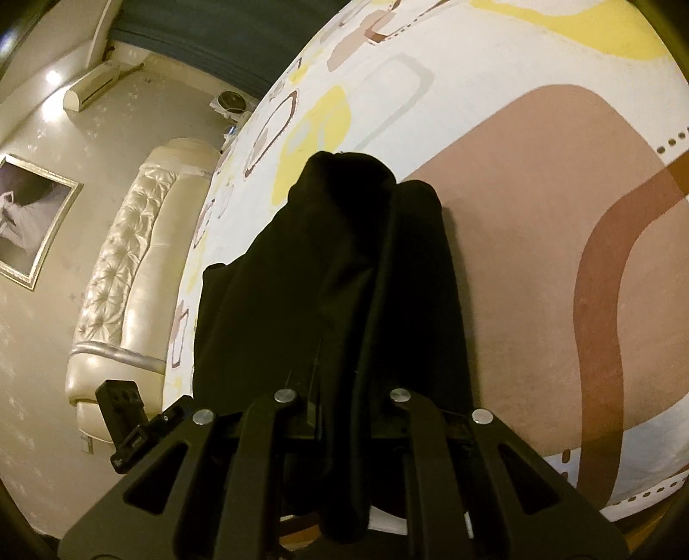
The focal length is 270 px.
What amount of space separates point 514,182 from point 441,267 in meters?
0.06

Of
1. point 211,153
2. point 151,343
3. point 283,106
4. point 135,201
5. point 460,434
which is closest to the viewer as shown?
point 460,434

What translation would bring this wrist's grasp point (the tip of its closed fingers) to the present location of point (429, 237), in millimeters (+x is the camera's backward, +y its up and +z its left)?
(0, 57, -42)

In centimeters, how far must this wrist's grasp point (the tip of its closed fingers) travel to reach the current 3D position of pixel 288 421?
6.1

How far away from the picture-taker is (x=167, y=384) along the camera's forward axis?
830 millimetres

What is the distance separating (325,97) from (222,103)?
8.458 feet

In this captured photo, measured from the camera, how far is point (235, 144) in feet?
4.12

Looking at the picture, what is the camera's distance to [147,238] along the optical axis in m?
1.16

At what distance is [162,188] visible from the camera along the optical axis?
4.321 feet

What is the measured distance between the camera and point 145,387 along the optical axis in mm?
857

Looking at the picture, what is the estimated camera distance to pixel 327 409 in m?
0.08

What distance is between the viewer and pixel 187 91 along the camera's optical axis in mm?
2016

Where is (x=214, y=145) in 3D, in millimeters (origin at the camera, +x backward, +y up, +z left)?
(-1966, 1193, 1173)

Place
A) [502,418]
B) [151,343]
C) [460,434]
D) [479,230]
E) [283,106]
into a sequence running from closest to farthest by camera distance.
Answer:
[460,434] < [502,418] < [479,230] < [283,106] < [151,343]

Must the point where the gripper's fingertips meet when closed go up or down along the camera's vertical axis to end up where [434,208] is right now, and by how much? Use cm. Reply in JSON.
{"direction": "up", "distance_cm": 7.5}

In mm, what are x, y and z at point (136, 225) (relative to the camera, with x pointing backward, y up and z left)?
(-1160, 308, 1202)

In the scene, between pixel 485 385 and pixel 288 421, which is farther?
pixel 485 385

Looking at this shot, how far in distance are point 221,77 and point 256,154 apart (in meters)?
2.71

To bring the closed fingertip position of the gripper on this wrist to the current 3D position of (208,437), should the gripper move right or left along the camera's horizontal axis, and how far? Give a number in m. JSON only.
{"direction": "left", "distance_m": 0.038}

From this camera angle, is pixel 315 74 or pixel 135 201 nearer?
pixel 315 74

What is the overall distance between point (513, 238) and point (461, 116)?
10.2 cm

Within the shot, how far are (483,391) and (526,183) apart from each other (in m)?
0.10

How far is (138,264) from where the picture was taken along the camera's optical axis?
42.61 inches

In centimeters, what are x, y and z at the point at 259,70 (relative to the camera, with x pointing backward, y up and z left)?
(-209.8, 224.9, 92.4)

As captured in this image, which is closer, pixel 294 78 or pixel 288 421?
pixel 288 421

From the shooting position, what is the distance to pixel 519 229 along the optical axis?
0.11 m

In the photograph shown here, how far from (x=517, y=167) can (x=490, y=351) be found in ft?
0.32
